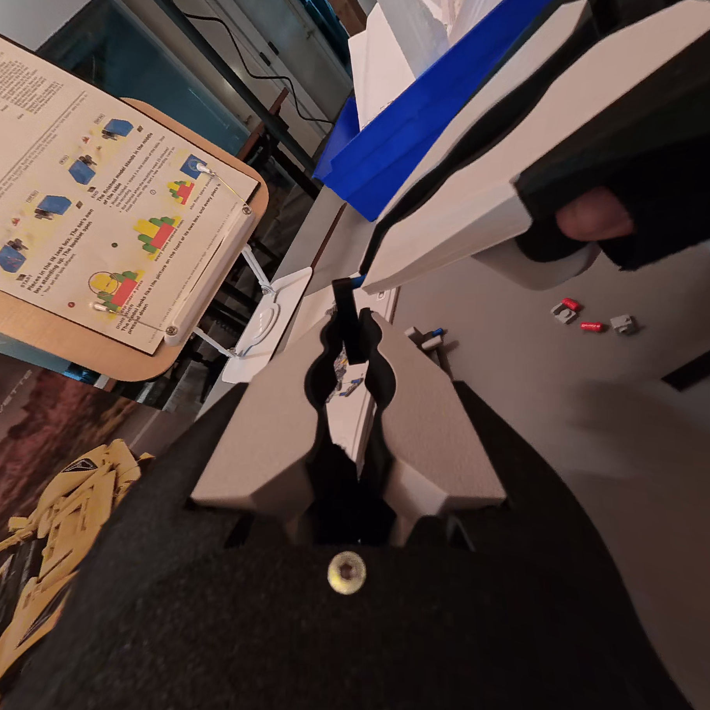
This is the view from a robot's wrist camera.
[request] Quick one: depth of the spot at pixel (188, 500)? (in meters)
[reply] Roughly 0.064 m.
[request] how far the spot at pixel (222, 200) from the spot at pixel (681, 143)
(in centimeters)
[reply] My estimate is 47.4 cm.
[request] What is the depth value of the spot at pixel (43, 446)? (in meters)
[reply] Looks like 0.287 m.
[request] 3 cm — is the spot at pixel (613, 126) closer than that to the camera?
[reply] No
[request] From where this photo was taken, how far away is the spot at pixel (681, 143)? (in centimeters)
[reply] Maybe 6.9 cm.
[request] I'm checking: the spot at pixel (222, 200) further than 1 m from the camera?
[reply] No
